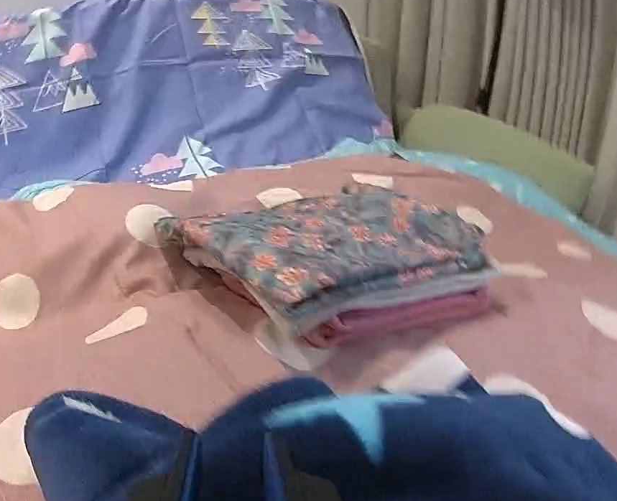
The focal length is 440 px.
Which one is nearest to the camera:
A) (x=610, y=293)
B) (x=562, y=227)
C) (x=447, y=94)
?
(x=610, y=293)

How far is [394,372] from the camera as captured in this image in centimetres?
29.4

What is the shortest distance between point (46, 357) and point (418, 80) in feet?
4.631

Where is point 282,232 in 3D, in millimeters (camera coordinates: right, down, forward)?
(-20, -14, 349)

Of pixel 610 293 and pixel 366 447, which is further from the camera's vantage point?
pixel 610 293

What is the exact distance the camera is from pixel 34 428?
149 millimetres

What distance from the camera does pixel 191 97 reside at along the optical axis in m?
0.950

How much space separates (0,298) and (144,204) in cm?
22.3

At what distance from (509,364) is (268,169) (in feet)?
1.861

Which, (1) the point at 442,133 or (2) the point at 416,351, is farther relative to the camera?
(1) the point at 442,133

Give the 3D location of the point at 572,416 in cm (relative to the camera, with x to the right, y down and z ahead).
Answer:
(20.2, 10.9, 27.0)

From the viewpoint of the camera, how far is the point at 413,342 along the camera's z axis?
328 mm

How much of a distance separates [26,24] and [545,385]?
1.083 meters

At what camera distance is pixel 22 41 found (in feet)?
2.414

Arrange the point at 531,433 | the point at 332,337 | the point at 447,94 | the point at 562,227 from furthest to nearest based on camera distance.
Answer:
the point at 447,94 → the point at 562,227 → the point at 332,337 → the point at 531,433

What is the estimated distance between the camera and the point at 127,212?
0.537m

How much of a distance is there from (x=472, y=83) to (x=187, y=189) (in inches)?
40.44

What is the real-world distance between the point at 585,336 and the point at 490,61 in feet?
3.530

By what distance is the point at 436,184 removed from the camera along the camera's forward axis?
2.580 feet

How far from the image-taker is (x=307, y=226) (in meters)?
0.368

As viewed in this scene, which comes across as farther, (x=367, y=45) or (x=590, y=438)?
(x=367, y=45)

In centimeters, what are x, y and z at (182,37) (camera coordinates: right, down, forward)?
(-27.2, -52.1, 94.4)

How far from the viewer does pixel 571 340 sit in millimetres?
348
